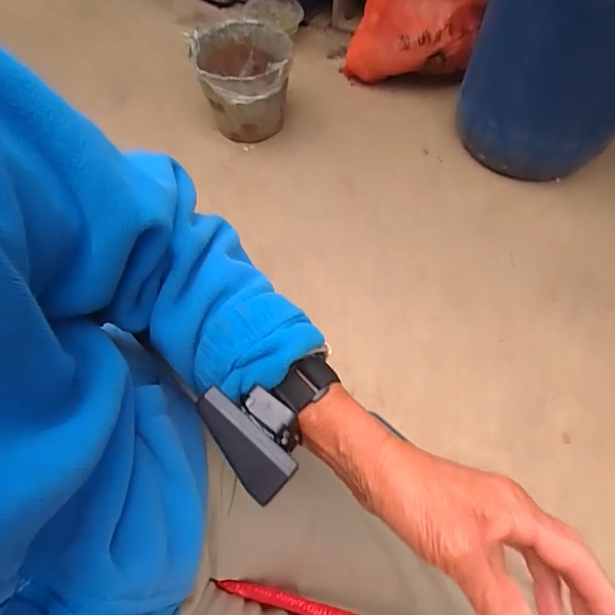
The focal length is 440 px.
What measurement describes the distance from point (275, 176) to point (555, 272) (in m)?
0.631

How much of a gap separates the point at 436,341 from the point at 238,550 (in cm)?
59.2

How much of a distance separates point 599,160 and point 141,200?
3.738ft

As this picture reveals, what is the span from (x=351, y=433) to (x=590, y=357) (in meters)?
0.738

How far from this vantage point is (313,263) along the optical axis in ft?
3.250

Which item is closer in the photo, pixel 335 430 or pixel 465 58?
pixel 335 430

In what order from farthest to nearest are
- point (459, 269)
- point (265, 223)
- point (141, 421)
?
point (265, 223) > point (459, 269) > point (141, 421)

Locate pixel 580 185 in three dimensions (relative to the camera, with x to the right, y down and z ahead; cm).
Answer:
(60.9, -27.3, 98.7)

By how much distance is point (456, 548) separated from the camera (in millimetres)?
216

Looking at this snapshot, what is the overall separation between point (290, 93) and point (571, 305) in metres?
0.918

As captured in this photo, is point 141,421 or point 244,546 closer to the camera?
point 141,421

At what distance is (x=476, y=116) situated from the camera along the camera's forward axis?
0.957m

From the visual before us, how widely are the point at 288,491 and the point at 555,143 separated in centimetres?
89.9

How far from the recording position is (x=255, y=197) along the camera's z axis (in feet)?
3.459

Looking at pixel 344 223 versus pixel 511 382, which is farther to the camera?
pixel 344 223

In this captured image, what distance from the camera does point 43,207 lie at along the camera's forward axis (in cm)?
22.3

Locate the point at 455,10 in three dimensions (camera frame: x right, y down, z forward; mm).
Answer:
(358, -717, 1068)

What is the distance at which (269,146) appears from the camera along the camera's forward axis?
3.602ft

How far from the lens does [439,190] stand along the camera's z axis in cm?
99.2

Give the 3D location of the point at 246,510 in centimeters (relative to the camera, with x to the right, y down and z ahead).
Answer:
(-5.2, 17.4, 38.0)

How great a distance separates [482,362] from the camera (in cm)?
82.8

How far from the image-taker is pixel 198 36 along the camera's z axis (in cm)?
105.0

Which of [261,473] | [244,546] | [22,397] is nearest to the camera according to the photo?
[22,397]
